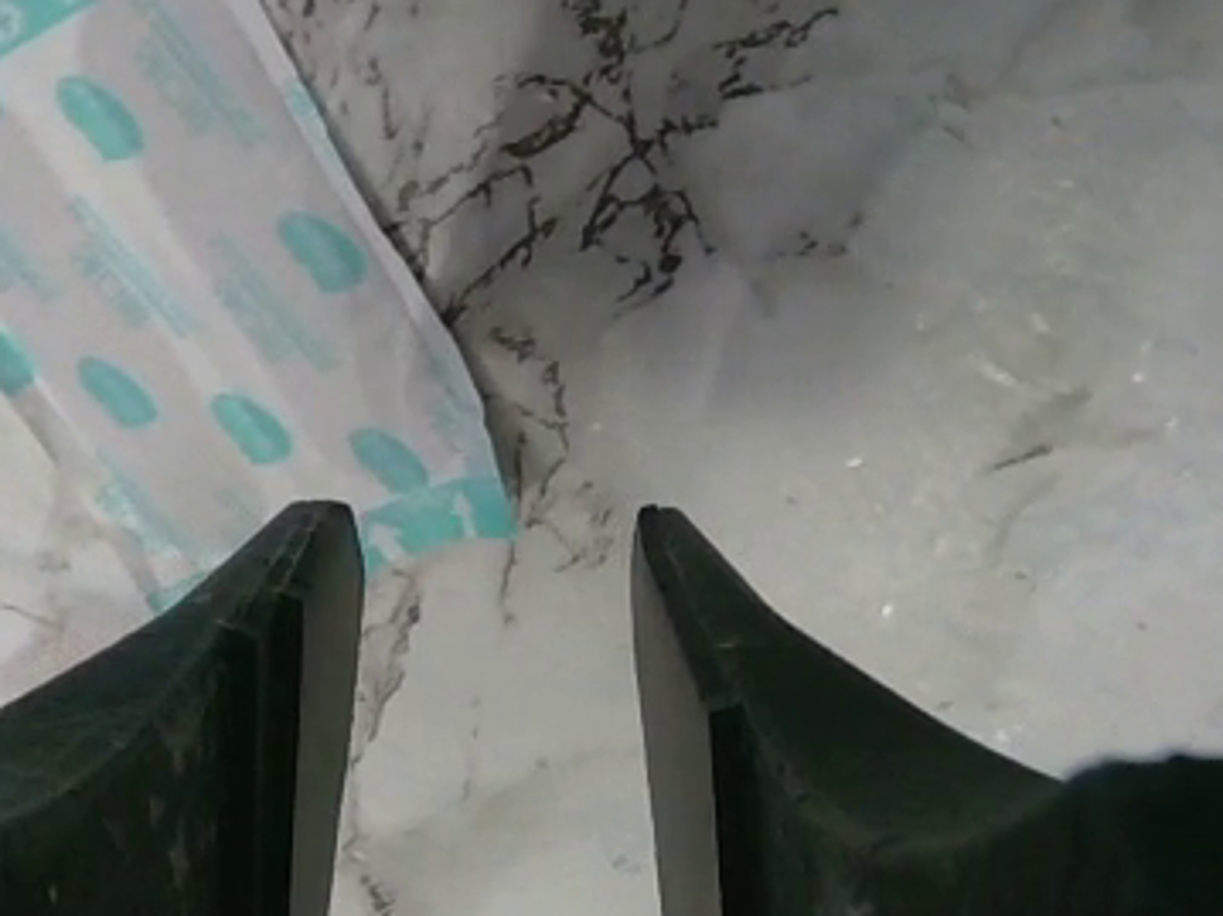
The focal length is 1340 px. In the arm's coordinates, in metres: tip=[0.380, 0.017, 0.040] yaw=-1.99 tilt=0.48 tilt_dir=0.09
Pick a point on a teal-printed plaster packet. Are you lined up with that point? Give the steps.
Teal-printed plaster packet: pixel (103, 165)
Spot straight below the gripper: (544, 438)
Error right in the image ≈ -0.054 m
Error up in the image ≈ 0.034 m
Image right, in the arm's axes = (cos(yaw), sin(yaw)) = (cos(-1.99), sin(-1.99)) = (-0.407, -0.913)
Image up, in the arm's axes = (-sin(yaw), cos(yaw)) = (0.913, -0.407)
Move = error right × image right + error up × image up = -0.054 × (-0.407, -0.913) + 0.034 × (0.913, -0.407) = (0.053, 0.035) m
New position = tip + move = (0.380, 0.017) + (0.053, 0.035) = (0.433, 0.052) m
Distance to move = √(0.053² + 0.035²) = 0.064 m
Lined up (within 0.02 m)? 0.064 ≥ 0.02, so no
